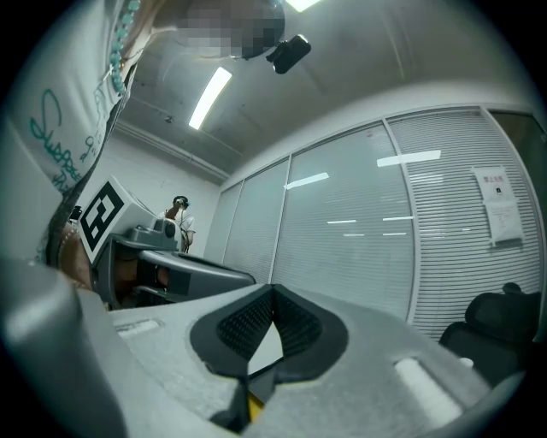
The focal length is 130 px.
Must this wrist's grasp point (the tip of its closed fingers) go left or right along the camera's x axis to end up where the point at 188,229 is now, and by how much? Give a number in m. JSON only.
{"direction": "left", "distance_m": 0.911}

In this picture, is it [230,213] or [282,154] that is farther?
[230,213]

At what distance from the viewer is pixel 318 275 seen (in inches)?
36.02

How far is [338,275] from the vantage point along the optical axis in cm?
81.7

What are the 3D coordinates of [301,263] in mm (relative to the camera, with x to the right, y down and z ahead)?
(221, 358, 1052)

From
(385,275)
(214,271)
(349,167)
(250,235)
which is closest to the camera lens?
(214,271)

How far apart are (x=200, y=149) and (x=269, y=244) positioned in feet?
10.059

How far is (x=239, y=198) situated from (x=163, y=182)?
1.961 metres

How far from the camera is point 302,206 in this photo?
1.240 metres

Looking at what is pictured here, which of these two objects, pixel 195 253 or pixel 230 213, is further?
pixel 195 253

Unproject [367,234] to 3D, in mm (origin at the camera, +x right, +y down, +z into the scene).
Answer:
(627, 94, 760)

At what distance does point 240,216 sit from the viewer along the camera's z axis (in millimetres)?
2032

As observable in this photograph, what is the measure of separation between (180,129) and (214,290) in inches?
149.09

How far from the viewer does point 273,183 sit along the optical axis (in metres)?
1.692

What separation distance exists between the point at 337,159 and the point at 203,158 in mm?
3081

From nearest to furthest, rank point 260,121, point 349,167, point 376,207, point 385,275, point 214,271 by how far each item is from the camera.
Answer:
point 214,271 < point 385,275 < point 376,207 < point 349,167 < point 260,121

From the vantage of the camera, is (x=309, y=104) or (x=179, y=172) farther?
(x=179, y=172)

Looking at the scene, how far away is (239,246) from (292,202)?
38.75 inches

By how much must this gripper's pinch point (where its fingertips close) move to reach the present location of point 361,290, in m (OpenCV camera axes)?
(0.560, 0.391, 0.567)

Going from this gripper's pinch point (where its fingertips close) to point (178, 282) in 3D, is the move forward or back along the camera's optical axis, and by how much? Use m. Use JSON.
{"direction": "back", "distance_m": 0.029}

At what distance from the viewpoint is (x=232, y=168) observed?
3.208 m

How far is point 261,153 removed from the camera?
224.8 centimetres

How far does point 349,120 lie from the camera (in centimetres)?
110.5

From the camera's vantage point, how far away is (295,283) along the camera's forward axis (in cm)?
102.1

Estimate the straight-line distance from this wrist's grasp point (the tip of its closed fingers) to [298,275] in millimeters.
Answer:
1028

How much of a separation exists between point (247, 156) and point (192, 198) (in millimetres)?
1625

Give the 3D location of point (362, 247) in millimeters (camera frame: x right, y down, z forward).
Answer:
(588, 180, 761)
